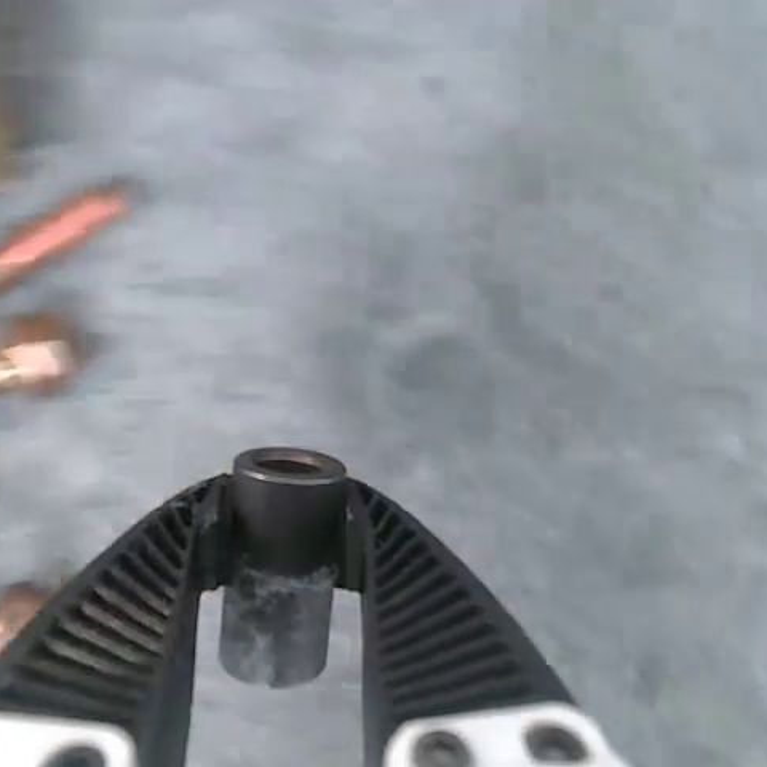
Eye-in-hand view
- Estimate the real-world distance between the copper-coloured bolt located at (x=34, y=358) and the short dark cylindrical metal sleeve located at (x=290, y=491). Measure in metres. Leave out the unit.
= 0.079
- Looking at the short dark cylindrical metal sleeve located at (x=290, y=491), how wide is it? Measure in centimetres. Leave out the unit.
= 1.6
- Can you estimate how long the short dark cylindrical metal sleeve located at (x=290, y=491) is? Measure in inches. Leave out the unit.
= 1.5
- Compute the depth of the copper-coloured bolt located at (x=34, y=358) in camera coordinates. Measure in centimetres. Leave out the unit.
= 16.0
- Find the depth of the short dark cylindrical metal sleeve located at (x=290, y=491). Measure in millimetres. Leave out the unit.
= 113
